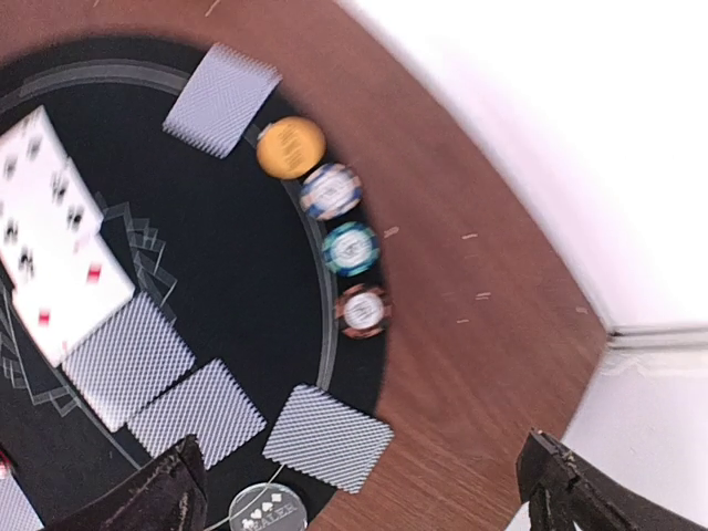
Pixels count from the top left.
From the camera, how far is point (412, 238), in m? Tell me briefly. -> It's 0.328 m away.
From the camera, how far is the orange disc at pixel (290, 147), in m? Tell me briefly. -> It's 0.291 m away.
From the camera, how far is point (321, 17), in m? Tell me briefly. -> It's 0.332 m away.
